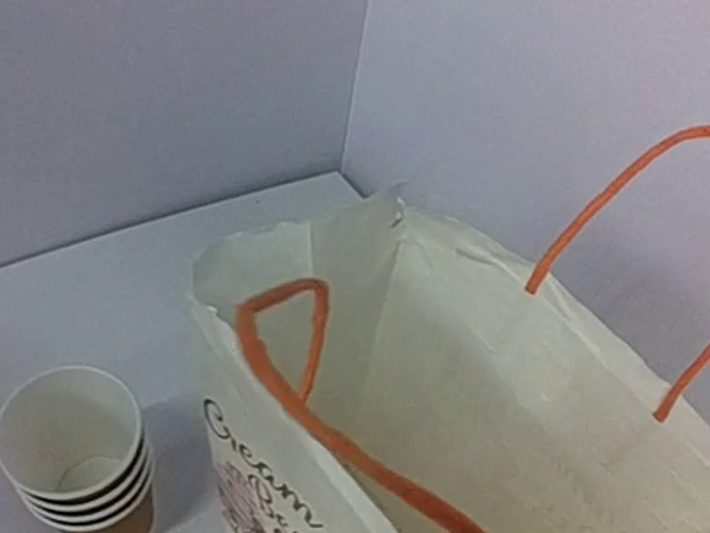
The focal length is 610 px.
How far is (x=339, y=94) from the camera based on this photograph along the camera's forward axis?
67.2 cm

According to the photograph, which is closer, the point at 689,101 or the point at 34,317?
the point at 689,101

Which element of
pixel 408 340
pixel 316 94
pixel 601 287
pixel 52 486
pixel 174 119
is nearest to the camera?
pixel 408 340

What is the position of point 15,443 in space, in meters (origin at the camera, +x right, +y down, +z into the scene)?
(-0.195, 0.099, 0.300)

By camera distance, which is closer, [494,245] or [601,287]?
[494,245]

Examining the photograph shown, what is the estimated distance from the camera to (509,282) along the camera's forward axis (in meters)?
0.25

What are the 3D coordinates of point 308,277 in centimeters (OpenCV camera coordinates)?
(-2.0, 0.5, 26.2)

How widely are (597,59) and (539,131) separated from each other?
0.09m

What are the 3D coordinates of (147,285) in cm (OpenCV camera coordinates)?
(-20.1, 1.8, 56.7)

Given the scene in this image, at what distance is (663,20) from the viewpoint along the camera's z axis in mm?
355

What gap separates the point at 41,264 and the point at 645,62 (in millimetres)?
571

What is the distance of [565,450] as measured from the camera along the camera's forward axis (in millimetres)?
253

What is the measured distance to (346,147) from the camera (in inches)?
28.71

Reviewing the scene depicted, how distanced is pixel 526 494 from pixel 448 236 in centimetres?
13.6

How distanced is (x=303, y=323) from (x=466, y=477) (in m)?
0.13

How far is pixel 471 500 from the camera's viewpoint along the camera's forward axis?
0.32 m

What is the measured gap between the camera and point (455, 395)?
0.29 meters

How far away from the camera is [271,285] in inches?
9.83

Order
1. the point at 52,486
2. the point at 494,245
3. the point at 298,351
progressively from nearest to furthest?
the point at 494,245 < the point at 298,351 < the point at 52,486

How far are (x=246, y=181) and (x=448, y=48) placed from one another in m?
0.27

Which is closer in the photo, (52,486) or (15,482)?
(15,482)

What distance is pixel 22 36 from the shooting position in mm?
426

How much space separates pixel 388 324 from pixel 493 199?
27.6 centimetres
